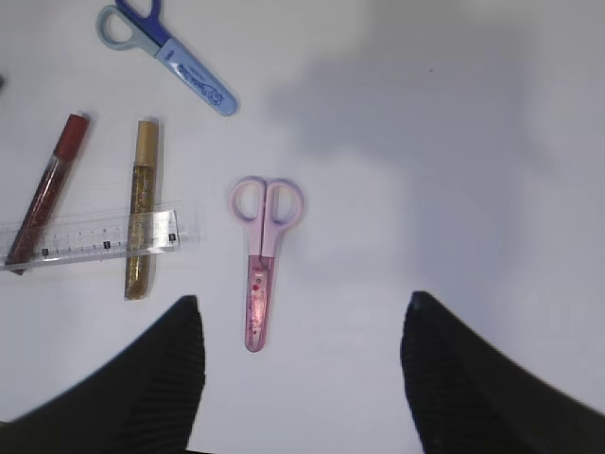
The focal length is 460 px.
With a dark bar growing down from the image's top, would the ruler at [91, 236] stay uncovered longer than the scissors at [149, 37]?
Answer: yes
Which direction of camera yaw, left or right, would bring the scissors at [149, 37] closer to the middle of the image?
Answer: left
